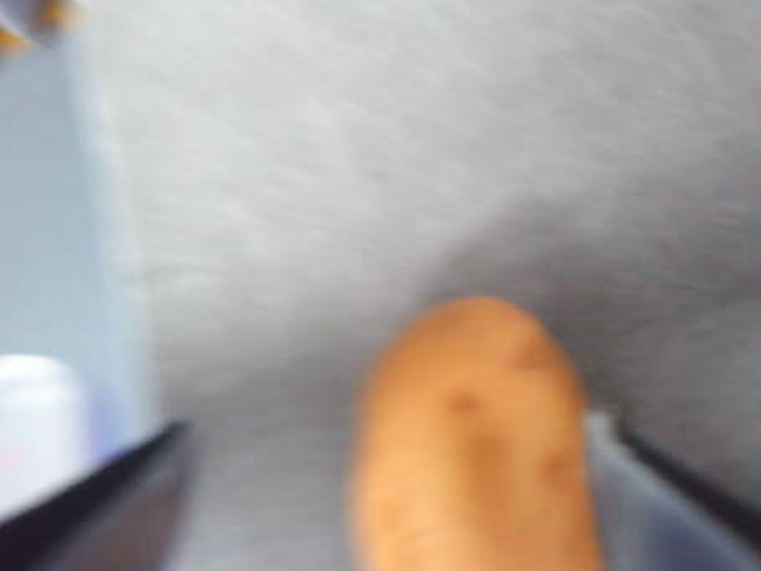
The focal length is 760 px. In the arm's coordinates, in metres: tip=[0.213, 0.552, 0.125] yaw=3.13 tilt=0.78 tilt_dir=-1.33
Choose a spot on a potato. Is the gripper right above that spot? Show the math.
Potato: at (477, 485)
Going straight down, the gripper lands at: (438, 467)
Error right in the image ≈ 0.009 m
Error up in the image ≈ -0.004 m
Image right, in the arm's axes = (cos(yaw), sin(yaw)) = (cos(3.13), sin(3.13)) = (-1.000, 0.012)
Image up, in the arm's axes = (-sin(yaw), cos(yaw)) = (-0.012, -1.000)
Move = error right · image right + error up · image up = 0.009 · (-1.000, 0.012) + (-0.004) · (-0.012, -1.000) = (-0.009, 0.004) m
Target = tip + move = (0.213, 0.552) + (-0.009, 0.004) = (0.204, 0.556) m
Length of the move = √((-0.009)² + 0.004²) = 0.010 m
Lined up (within 0.02 m)? 0.010 < 0.02, so yes
